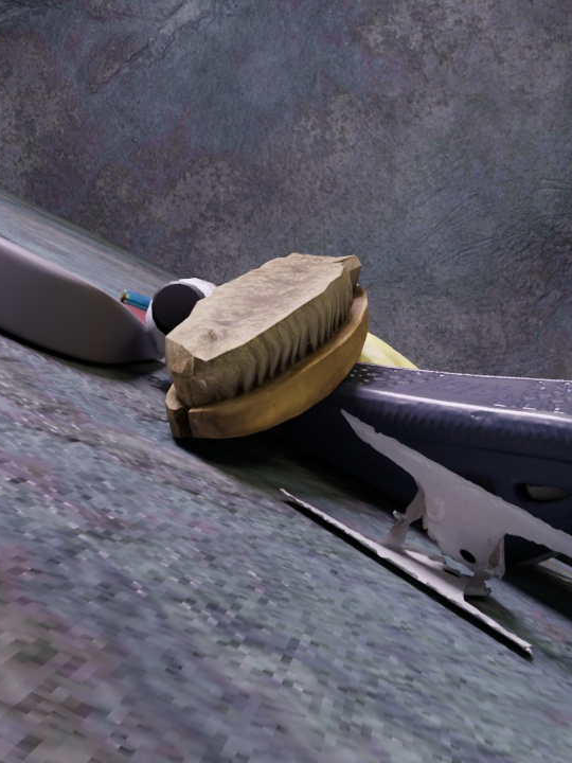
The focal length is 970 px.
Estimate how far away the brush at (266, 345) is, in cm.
41.5
